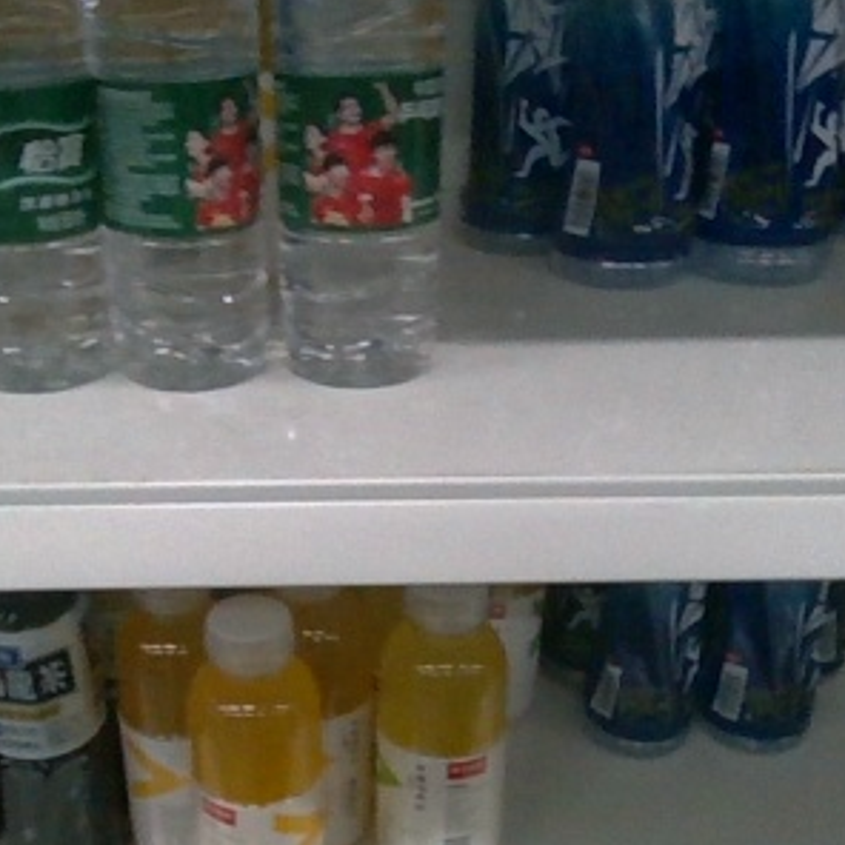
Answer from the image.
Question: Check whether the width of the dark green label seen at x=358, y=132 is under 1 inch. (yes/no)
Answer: no

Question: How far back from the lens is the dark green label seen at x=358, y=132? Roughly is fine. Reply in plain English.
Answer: In camera coordinates, the dark green label seen at x=358, y=132 has a depth of 16 inches.

